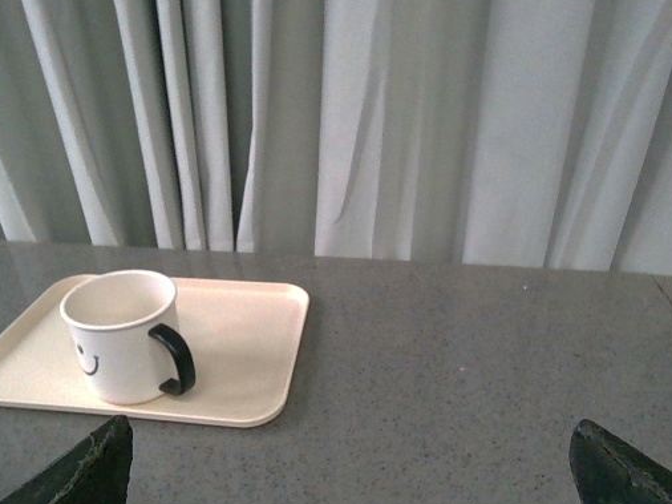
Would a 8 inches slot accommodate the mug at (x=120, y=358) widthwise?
Yes.

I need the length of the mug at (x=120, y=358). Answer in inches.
4.7

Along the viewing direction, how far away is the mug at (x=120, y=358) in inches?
17.0

